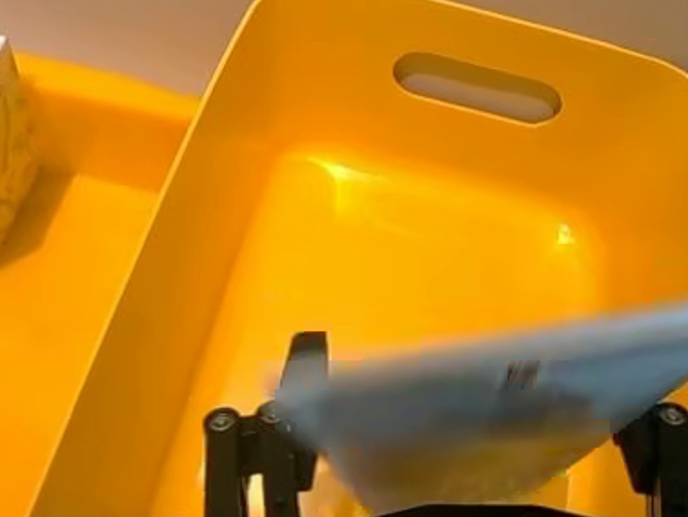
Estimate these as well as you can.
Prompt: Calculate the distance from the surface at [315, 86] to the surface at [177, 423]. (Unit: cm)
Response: 16.5 cm

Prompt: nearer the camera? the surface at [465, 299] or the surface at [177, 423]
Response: the surface at [177, 423]

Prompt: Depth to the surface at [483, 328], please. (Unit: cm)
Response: 36.0 cm

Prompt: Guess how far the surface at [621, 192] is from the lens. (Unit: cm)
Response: 34.6 cm

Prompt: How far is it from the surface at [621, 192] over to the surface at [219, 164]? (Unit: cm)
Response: 19.6 cm

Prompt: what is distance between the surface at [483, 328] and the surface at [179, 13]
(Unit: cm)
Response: 21.2 cm

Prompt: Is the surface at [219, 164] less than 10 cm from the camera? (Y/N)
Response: N

